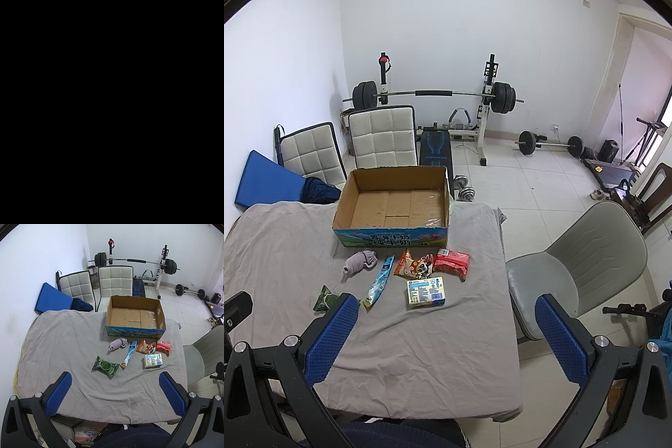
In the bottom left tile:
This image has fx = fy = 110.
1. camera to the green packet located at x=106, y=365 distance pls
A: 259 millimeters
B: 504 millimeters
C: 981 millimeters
B
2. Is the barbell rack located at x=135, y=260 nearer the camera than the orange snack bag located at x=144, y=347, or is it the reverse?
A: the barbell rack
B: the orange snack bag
B
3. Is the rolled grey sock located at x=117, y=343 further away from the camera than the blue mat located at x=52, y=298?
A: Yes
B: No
B
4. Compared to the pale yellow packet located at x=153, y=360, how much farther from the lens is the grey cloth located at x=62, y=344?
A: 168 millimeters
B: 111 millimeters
B
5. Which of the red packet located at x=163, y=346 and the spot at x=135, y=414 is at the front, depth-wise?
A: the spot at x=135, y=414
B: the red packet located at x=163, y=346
A
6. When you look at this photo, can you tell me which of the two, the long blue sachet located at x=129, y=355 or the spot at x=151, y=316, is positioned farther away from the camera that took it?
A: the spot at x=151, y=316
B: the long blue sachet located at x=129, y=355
A
